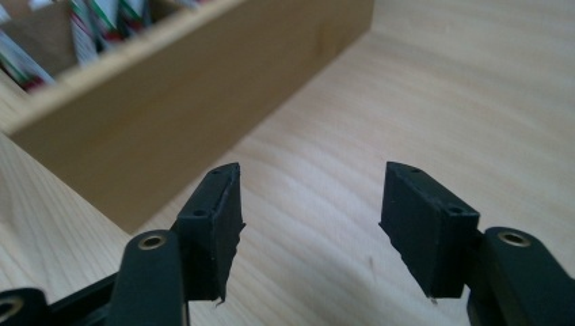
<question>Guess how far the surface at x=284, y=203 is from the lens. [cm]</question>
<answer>The surface at x=284, y=203 sits about 15.1 centimeters away.</answer>
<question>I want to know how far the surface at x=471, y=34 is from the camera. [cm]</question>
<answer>Approximately 22.7 centimeters.</answer>
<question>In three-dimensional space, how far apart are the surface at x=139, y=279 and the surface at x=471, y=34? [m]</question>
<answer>Around 0.272 meters.</answer>
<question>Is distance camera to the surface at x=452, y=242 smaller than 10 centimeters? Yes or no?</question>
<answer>Yes</answer>
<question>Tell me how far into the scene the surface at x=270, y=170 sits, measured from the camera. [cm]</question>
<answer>About 16.3 centimeters.</answer>
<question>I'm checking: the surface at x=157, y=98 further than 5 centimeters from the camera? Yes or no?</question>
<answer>Yes</answer>
